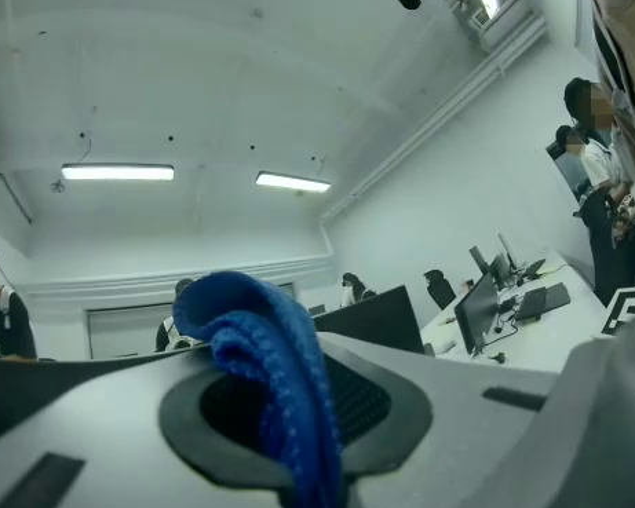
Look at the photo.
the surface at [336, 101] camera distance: 90.2 inches.
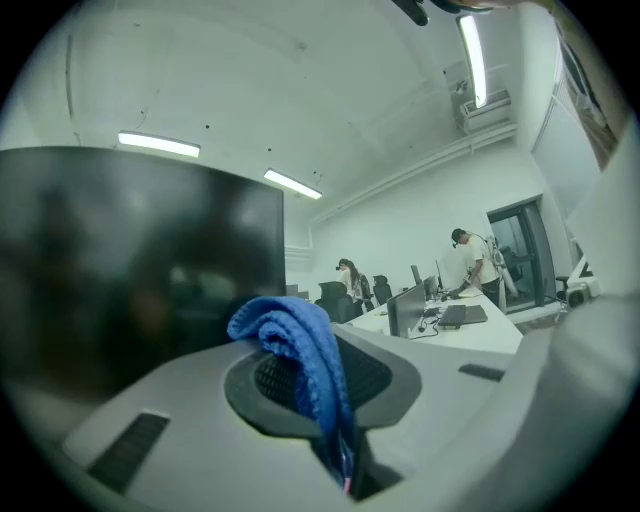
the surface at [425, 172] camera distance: 93.3 inches.
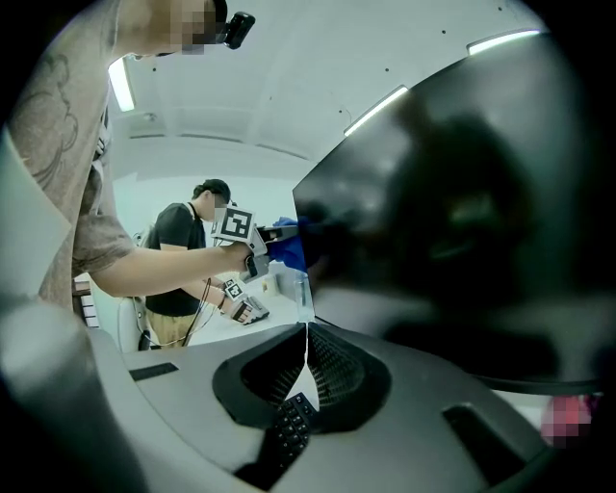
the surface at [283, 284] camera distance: 41.8 inches.
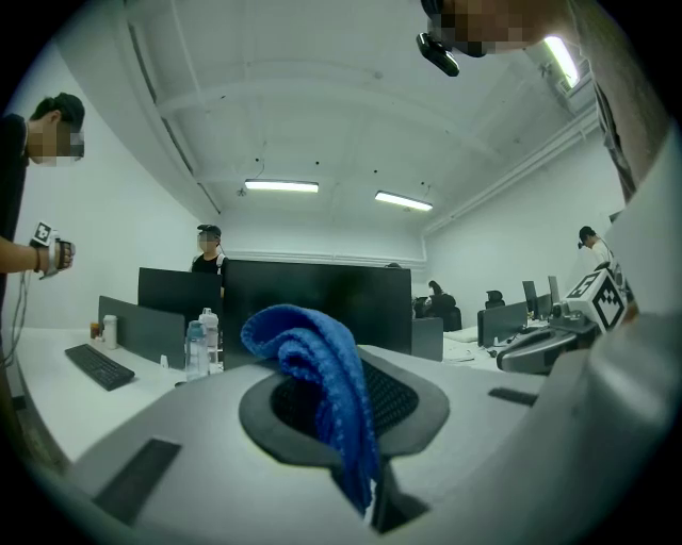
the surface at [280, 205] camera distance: 137.3 inches.
